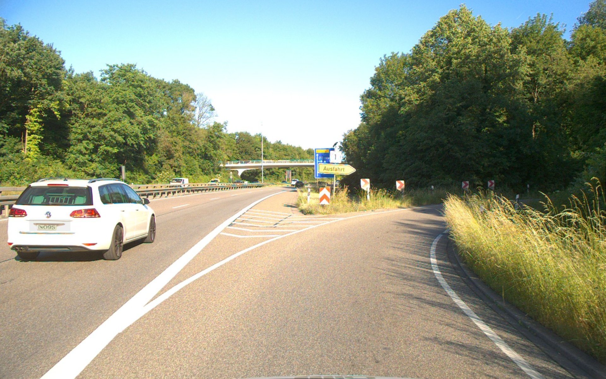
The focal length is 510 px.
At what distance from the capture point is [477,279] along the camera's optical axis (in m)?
8.81

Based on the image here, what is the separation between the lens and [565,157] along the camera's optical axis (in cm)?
4833

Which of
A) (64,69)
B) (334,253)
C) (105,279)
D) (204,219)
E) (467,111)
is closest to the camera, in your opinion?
(105,279)

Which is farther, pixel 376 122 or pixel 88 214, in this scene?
pixel 376 122

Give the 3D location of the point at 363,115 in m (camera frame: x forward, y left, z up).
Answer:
(78.67, -8.53, 10.41)

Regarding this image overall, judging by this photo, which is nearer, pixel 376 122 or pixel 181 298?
pixel 181 298

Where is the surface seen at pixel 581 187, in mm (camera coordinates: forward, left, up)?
(17045, -9146, -46)

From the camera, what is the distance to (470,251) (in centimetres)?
967

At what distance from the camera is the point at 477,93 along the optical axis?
44.1 m

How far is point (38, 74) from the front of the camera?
56.9 metres

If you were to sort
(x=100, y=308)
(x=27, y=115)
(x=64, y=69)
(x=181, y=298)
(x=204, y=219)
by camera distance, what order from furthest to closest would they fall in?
(x=27, y=115) > (x=64, y=69) > (x=204, y=219) > (x=181, y=298) > (x=100, y=308)

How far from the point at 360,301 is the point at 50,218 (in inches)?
181

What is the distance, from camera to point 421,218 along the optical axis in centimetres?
2346

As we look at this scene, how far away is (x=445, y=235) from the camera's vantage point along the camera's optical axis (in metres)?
17.0

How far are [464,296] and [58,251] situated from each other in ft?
19.5

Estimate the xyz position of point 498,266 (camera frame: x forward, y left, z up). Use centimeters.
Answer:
(739, -277, -111)

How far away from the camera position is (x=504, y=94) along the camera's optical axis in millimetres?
49724

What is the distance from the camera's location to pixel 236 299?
6.72 m

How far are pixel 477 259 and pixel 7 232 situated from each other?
25.4ft

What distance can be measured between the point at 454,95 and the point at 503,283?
38.7 m

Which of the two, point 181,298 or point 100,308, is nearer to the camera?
point 100,308

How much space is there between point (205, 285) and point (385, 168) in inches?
1906

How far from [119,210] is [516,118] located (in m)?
44.3
